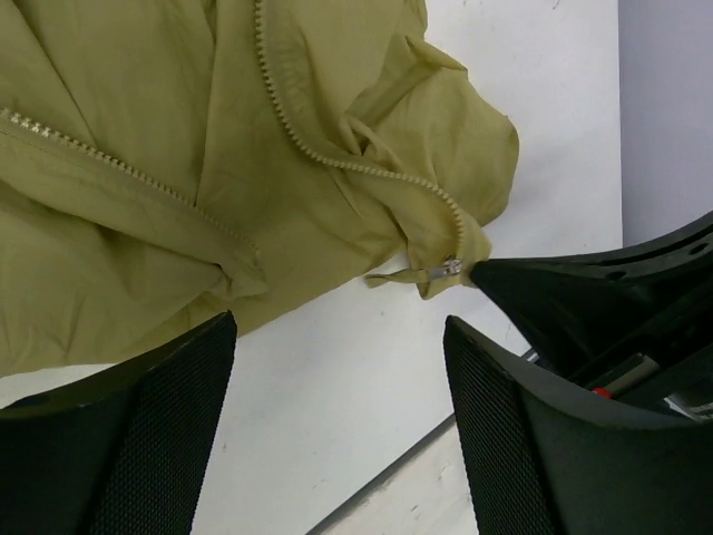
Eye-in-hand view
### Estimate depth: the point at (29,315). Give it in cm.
About 18.7cm.

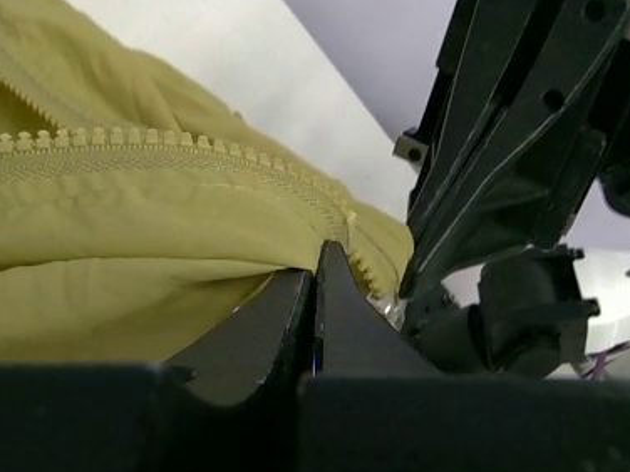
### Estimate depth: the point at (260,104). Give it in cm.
About 55.5cm.

